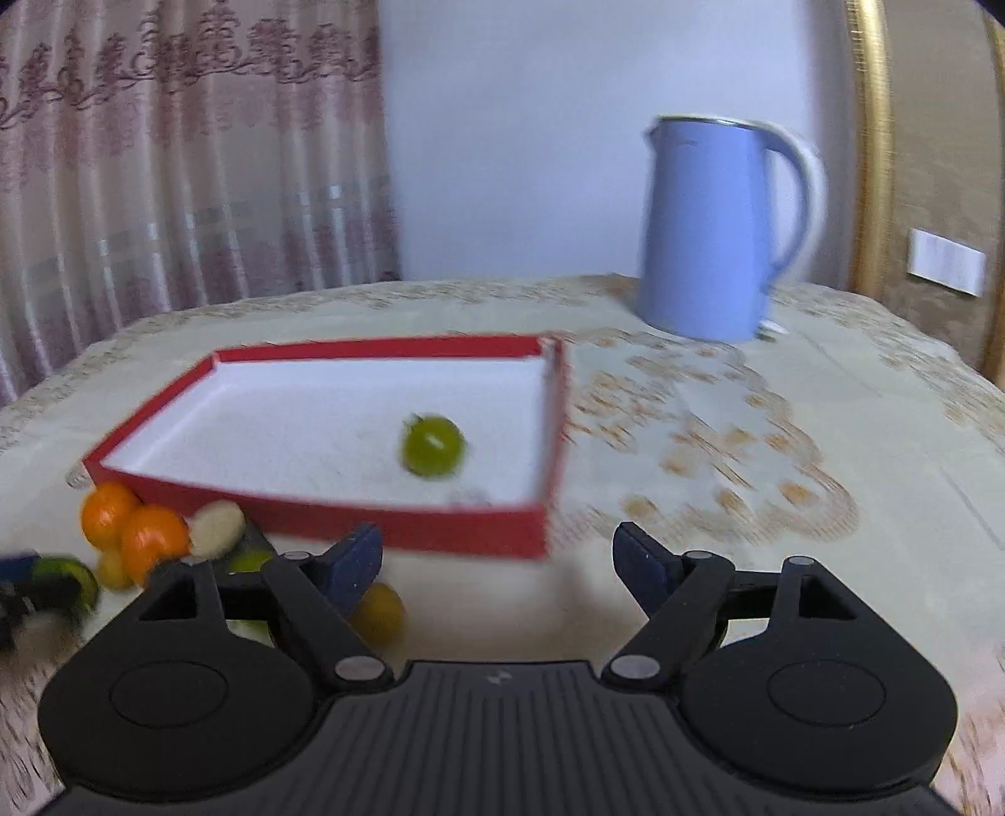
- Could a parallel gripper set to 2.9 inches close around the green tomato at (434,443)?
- Yes
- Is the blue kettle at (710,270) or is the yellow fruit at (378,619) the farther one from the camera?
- The blue kettle
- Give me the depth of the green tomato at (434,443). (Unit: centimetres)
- About 25.1 centimetres
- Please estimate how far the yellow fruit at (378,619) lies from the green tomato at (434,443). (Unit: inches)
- About 4.3 inches
